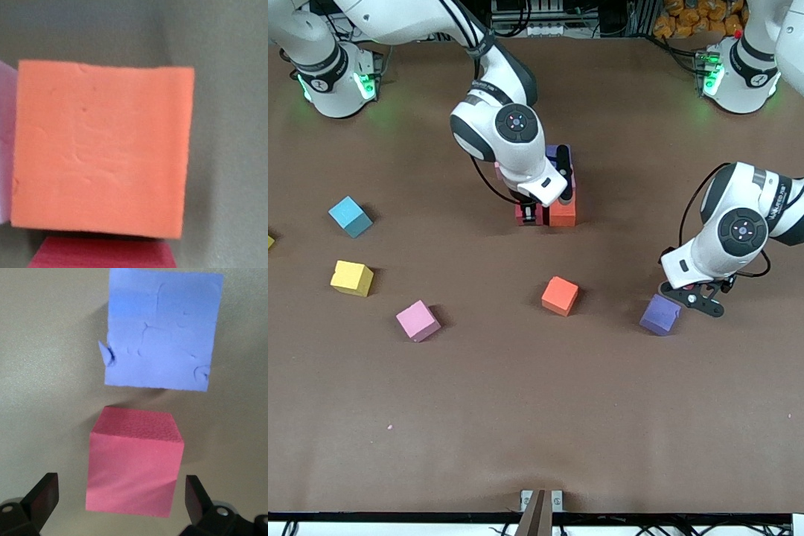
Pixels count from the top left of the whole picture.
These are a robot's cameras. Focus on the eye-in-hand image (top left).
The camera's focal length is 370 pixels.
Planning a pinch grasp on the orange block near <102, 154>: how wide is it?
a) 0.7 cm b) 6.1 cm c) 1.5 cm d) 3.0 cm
b)
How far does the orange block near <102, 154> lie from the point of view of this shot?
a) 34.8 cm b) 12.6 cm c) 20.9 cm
b)
